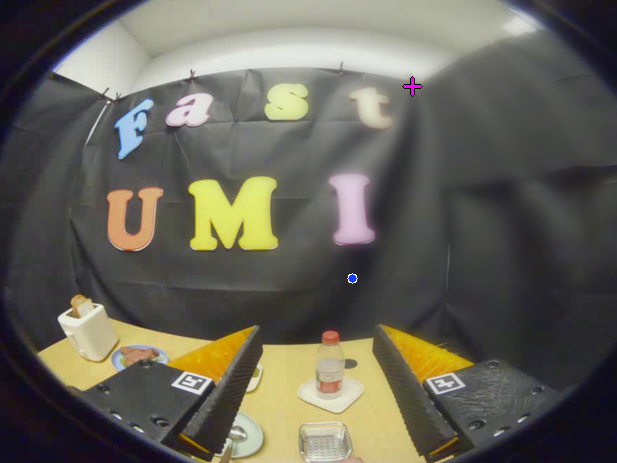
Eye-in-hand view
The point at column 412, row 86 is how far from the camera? The depth is 35.5 in.
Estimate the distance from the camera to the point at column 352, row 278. The depth is 32.7 in.
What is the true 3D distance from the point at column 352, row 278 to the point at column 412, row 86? 47.6 in or so.
